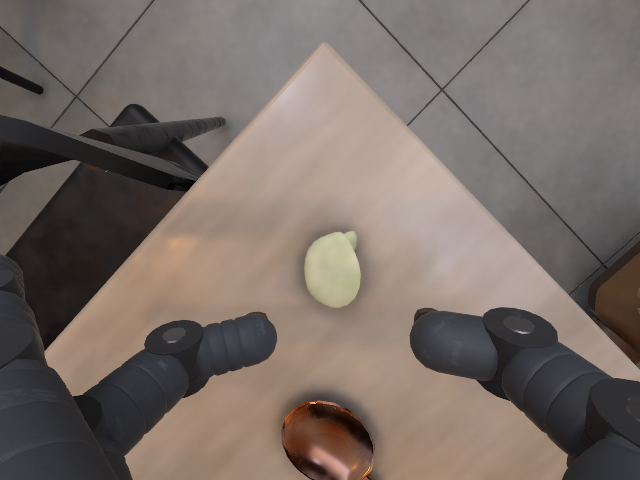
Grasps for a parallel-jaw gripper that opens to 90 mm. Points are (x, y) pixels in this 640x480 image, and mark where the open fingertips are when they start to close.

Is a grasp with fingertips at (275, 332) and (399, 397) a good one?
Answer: No

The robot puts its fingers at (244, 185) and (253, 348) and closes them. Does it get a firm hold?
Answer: No

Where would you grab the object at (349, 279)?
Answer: [[280, 268], [381, 263]]

